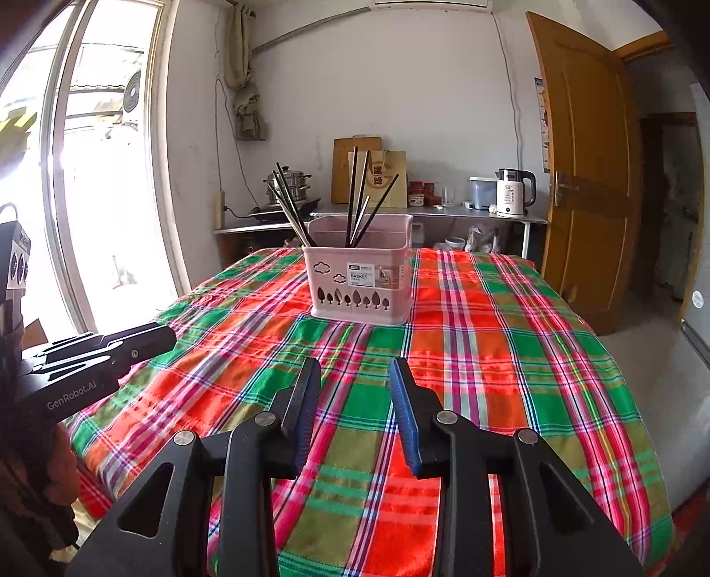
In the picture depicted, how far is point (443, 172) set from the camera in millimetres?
1499

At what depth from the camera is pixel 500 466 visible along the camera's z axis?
61mm

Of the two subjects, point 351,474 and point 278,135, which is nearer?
point 351,474

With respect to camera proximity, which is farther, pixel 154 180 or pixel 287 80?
pixel 287 80

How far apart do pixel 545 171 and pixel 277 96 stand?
1885 mm

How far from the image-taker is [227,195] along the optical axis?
1.516m

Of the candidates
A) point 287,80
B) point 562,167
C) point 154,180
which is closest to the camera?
point 562,167

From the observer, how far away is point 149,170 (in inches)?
40.84

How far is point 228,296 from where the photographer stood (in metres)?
0.499

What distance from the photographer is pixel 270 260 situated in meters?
0.699

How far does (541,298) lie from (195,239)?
1.584 metres

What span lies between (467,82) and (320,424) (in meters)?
1.896

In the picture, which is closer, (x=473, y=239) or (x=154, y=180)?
(x=154, y=180)

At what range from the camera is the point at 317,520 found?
14.4 centimetres

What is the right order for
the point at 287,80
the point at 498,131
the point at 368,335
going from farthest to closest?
the point at 287,80 → the point at 498,131 → the point at 368,335

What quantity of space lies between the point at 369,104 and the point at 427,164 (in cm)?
54.3

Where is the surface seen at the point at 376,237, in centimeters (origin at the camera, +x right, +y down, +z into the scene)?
(3.3, -8.5, 38.1)

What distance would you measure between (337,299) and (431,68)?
173.4 centimetres

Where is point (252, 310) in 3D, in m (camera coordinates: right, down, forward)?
(-0.167, 0.020, 0.435)

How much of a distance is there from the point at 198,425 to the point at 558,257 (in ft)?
5.171

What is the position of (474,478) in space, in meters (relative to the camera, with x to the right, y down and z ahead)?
(0.029, 0.044, 0.051)

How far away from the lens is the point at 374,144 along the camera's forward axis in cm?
149.4

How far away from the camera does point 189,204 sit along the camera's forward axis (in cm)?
125.6
